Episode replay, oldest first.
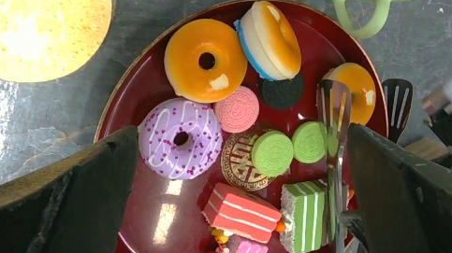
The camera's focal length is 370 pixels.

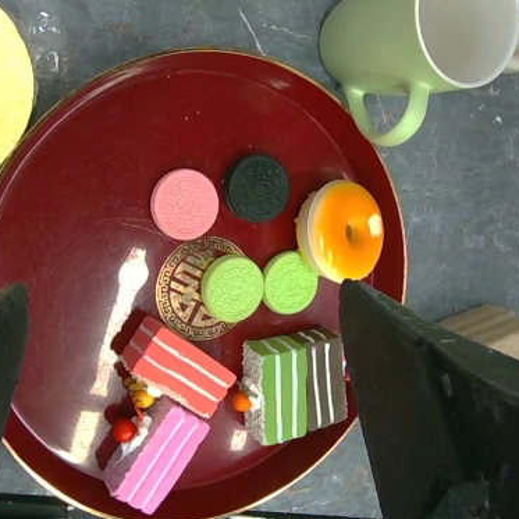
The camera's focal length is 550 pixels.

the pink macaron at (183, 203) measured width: 4.5 cm.
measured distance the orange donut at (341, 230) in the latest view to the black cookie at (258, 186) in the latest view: 6.3 cm.
